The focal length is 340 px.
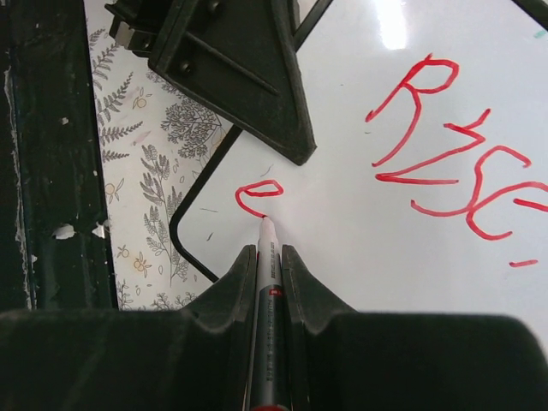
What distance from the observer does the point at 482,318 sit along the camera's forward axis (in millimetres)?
34

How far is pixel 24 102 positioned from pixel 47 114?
0.074 ft

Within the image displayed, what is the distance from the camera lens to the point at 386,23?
0.461 ft

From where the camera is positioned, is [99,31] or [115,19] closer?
[115,19]

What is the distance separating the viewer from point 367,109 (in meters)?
0.154

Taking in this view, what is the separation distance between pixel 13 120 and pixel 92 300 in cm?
16.0

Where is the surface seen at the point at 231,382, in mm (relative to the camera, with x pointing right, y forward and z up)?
(-8, 61, -32)

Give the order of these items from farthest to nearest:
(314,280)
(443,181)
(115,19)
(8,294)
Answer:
(8,294)
(443,181)
(115,19)
(314,280)

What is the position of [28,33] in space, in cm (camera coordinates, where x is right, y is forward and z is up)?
(-20.5, 27.8, 14.7)

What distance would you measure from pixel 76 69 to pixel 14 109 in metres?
0.059

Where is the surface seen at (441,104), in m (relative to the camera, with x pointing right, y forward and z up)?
(0.072, 0.145, 0.046)

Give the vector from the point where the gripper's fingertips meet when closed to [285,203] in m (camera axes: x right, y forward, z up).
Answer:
(0.007, 0.028, 0.022)

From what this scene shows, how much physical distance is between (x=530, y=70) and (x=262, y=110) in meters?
0.110

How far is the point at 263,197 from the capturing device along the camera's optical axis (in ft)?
0.591

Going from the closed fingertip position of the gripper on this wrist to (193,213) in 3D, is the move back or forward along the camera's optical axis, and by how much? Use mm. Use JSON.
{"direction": "forward", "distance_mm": 47}

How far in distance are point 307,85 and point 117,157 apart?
0.576ft

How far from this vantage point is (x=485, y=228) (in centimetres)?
15.6

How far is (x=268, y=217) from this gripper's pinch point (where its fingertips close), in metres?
0.036

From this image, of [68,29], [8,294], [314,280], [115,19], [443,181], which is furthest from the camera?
[68,29]

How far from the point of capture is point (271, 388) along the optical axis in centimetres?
7.6

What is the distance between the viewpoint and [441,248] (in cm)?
16.3

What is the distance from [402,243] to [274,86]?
9.8cm

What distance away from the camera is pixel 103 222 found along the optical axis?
261mm

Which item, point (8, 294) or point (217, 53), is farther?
point (8, 294)

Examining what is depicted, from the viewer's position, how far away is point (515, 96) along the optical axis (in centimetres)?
13.6

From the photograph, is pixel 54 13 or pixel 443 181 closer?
pixel 443 181

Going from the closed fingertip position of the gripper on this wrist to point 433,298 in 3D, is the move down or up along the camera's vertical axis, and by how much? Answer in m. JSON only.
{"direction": "down", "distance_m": 0.026}
